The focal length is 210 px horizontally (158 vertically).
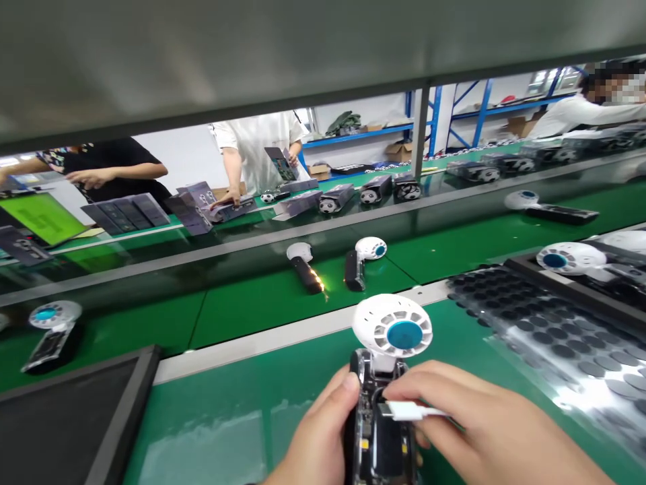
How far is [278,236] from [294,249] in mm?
632

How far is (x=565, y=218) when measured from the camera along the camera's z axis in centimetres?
52.9

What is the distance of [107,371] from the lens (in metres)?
0.28

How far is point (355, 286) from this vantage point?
1.238 feet

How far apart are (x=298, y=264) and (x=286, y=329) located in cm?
16.3

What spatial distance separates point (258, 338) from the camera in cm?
31.5

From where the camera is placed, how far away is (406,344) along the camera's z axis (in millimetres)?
164

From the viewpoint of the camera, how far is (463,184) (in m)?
1.01

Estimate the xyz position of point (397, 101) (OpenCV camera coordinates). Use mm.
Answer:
(966, -2441, 2831)

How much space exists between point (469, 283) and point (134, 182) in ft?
5.40

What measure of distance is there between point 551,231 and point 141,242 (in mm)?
1489

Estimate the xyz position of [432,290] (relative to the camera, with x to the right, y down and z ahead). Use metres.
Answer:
(0.182, 0.107, 0.363)

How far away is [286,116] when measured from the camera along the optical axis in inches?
41.48

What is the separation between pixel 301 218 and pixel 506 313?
0.74 metres

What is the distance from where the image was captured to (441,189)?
3.97 metres

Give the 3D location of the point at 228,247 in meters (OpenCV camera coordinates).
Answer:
(-0.424, 0.028, 0.922)

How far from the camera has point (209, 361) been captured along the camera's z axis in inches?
11.22

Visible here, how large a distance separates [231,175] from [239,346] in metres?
0.95
